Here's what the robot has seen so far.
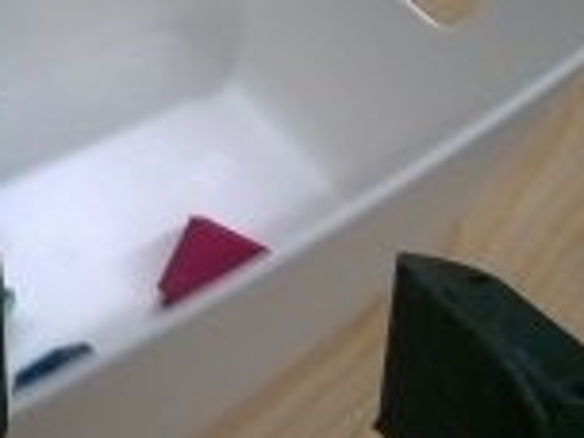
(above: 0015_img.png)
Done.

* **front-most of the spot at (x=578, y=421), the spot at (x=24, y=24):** The spot at (x=578, y=421)
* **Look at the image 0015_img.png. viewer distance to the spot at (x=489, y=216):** 39 cm
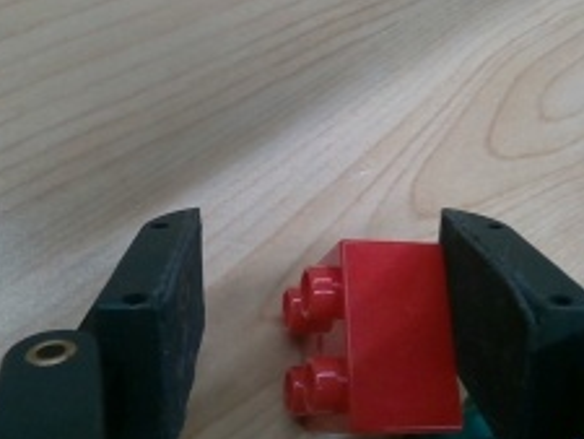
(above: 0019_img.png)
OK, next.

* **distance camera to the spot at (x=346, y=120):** 14 cm
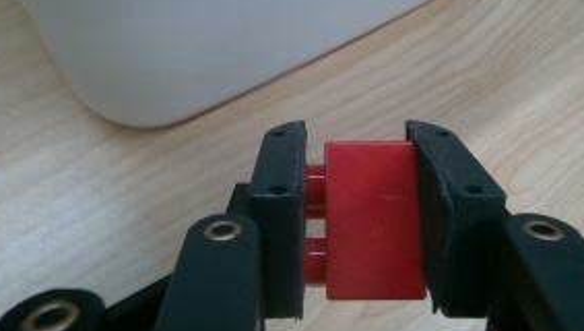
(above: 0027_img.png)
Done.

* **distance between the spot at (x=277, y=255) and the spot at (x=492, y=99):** 20 cm
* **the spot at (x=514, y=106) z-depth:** 24 cm
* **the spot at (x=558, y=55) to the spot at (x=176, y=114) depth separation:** 8 cm
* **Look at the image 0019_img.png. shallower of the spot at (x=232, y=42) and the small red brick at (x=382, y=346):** The small red brick at (x=382, y=346)
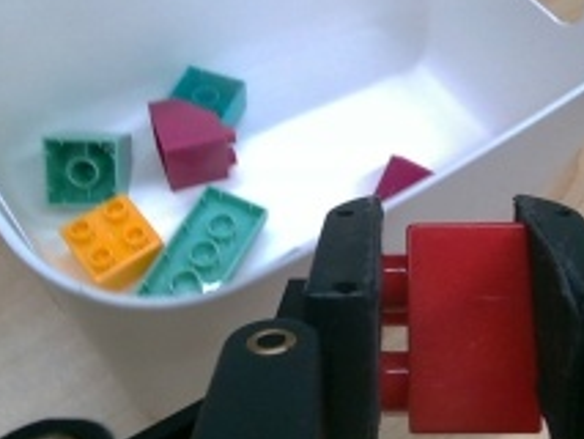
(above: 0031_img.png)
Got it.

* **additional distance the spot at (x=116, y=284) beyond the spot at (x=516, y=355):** 18 cm
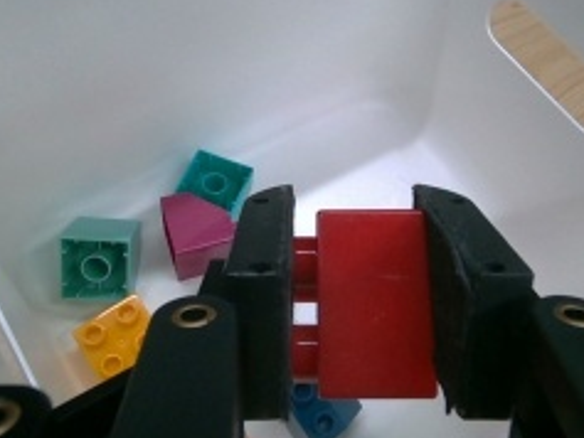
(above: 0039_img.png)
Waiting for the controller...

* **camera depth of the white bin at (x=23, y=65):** 18 cm
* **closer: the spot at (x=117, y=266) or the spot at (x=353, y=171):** The spot at (x=117, y=266)
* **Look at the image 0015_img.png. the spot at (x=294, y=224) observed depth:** 35 cm
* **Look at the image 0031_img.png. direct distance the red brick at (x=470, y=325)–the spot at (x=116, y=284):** 20 cm
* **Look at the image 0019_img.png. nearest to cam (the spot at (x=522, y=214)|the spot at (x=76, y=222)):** The spot at (x=76, y=222)
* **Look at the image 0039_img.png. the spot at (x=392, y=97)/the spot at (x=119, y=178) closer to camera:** The spot at (x=119, y=178)
